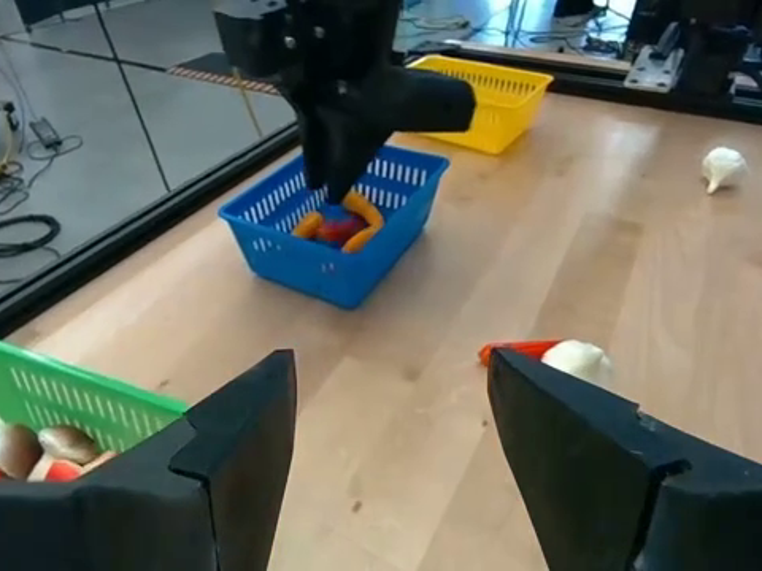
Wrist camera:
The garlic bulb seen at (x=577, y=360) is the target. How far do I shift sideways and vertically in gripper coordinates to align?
12 centimetres to the right, 8 centimetres down

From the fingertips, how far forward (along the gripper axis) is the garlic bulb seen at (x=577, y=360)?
approx. 15 centimetres

